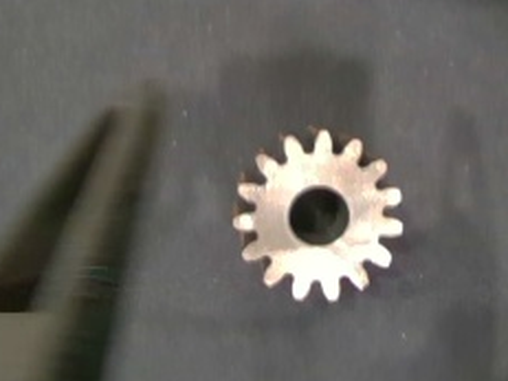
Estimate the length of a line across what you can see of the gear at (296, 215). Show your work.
Real size ≈ 4.0 cm
Endpoints: (236, 215), (390, 215)
Size in the image = 390 - 236 = 154 px
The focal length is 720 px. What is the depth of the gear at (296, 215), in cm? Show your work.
Depth = focal length * real size / size in the image = 720 * 4.0 / 154 = 18.7 cm
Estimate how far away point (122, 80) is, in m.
0.193
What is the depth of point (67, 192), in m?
0.097
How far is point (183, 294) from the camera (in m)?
0.199
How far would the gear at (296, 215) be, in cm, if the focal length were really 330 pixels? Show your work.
Depth = focal length * real size / size in the image = 330 * 4.0 / 154 = 8.6 cm
